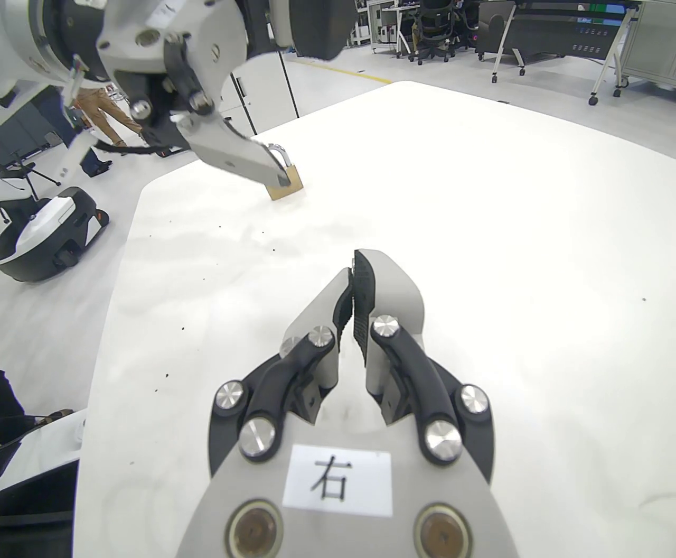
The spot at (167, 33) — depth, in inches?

4.3 inches.

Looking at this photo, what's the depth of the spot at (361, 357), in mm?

161 millimeters.

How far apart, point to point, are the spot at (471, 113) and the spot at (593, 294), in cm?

32.6 centimeters.

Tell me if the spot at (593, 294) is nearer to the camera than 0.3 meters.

Yes.

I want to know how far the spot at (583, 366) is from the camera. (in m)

0.131 meters.

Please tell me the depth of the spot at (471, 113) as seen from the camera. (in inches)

14.5 inches.

